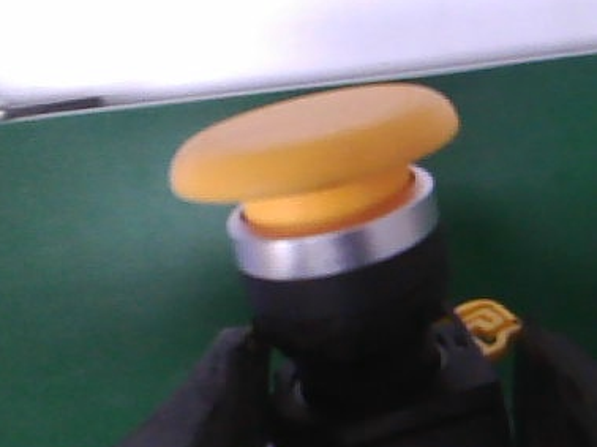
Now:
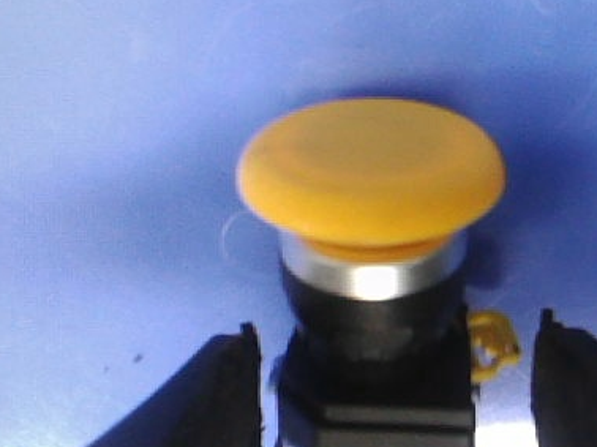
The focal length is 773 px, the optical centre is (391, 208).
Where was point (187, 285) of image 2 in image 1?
out of view
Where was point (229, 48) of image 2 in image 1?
out of view
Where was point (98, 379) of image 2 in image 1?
out of view
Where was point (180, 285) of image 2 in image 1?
out of view
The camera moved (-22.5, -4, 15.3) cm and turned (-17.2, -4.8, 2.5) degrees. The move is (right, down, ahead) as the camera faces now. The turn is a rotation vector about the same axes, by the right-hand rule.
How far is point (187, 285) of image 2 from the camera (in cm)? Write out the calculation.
Match in image 1: out of view, so can't triangulate
Depth ≈ 14.7 cm
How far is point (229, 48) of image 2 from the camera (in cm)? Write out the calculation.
Match in image 1: out of view, so can't triangulate
Depth ≈ 12.6 cm
